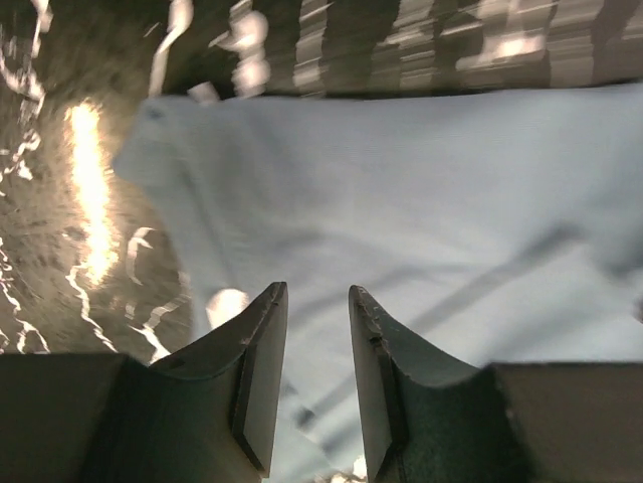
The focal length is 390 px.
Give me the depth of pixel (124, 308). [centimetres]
About 17.8 centimetres.

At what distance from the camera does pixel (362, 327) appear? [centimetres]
Around 10.2 centimetres.

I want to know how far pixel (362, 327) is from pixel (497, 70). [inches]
Estimated: 6.0 inches.

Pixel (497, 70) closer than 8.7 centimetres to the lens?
No

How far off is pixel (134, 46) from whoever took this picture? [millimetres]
141 millimetres from the camera.

